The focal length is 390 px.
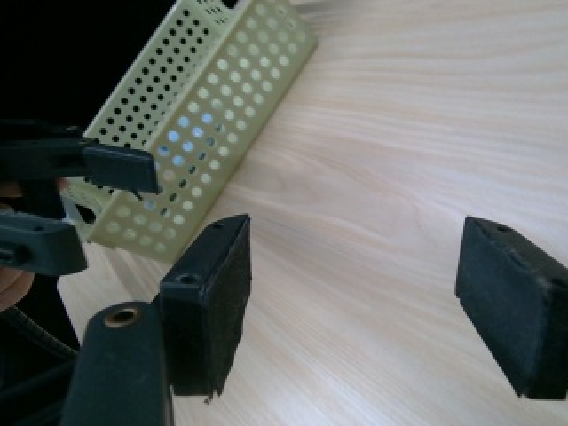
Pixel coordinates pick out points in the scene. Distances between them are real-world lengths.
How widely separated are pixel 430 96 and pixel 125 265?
36.5 centimetres

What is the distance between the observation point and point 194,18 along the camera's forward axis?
0.497 metres

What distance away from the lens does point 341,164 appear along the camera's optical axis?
28.5 centimetres

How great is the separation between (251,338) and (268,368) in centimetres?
2.8

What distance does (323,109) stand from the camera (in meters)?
0.330

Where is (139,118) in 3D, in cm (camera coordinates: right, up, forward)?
(-18.0, 11.9, 50.1)

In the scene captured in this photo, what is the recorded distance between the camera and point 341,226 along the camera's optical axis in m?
0.258

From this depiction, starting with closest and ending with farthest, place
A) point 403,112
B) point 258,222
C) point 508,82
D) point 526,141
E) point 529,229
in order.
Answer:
point 529,229 < point 526,141 < point 508,82 < point 403,112 < point 258,222

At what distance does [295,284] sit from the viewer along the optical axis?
0.263m

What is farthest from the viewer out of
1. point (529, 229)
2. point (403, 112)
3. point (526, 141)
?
point (403, 112)

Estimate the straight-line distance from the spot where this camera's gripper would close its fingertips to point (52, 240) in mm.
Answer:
118

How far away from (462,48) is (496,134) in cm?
8.1

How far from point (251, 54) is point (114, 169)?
0.182 meters

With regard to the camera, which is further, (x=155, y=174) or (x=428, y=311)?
(x=155, y=174)

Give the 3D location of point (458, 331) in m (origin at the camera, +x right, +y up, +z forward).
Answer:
(0.085, -0.057, 0.179)

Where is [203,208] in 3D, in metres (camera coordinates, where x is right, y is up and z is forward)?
(-0.074, 0.004, 0.368)

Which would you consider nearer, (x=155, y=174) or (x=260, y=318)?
(x=155, y=174)

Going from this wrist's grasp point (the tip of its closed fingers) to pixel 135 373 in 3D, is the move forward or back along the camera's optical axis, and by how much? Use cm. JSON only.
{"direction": "back", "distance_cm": 5.6}

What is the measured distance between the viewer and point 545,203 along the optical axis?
177 millimetres

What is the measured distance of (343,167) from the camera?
28.3 centimetres

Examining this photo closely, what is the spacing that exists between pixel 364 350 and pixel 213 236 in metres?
0.151

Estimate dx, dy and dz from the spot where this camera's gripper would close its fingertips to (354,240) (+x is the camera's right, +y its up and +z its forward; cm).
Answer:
(2.7, -1.1, 13.5)

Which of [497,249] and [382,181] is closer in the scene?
[497,249]

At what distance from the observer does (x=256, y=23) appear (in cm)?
33.9

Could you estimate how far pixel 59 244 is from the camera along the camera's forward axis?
0.524 ft

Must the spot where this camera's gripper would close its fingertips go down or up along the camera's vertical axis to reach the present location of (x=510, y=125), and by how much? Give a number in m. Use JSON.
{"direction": "up", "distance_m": 0.056}

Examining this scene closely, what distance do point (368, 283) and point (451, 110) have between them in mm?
123
